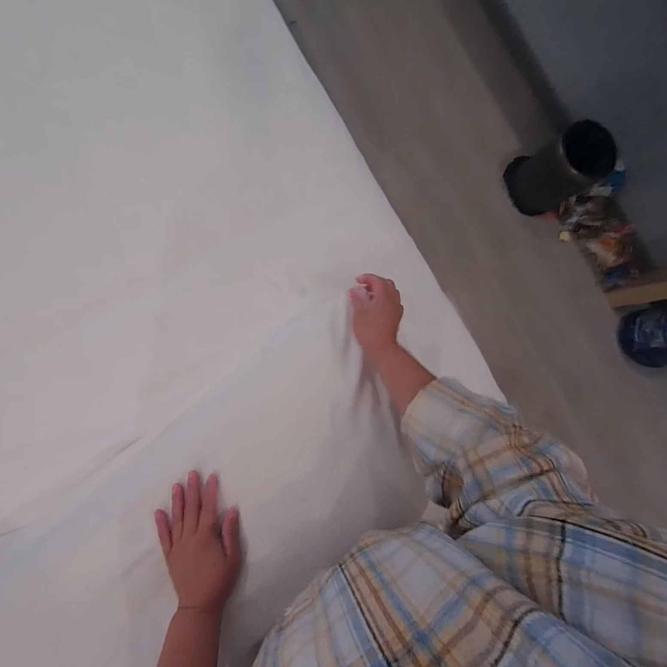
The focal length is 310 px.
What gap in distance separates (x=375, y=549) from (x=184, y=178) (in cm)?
69.8

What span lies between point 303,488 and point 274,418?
101 millimetres

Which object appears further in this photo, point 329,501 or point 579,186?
point 579,186

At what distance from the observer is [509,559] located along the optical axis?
0.717 feet

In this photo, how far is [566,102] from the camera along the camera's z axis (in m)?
1.284

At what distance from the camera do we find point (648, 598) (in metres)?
0.158

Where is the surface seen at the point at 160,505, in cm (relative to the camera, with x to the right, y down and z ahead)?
(-22.6, 22.5, 41.0)

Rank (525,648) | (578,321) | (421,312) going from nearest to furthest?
(525,648) → (421,312) → (578,321)

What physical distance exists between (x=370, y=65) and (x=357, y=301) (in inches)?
59.73

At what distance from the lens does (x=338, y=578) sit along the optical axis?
0.874ft

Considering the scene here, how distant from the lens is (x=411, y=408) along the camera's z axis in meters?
0.345

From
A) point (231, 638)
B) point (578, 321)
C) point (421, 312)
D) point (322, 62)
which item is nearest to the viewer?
point (231, 638)

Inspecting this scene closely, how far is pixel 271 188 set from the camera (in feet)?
2.018

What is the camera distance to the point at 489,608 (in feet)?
0.575

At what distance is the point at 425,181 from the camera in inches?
55.75

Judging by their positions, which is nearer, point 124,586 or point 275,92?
point 124,586

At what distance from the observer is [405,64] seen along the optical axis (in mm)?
1398

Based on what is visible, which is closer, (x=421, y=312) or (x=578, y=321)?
(x=421, y=312)

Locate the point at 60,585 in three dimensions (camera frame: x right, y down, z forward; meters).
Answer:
(-0.354, 0.326, 0.406)

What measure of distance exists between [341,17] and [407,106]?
45.2 cm

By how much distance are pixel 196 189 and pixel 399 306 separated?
1.562ft

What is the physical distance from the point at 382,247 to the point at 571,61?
134.1 centimetres

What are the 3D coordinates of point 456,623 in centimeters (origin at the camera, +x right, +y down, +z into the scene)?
(7.0, 16.5, 17.9)
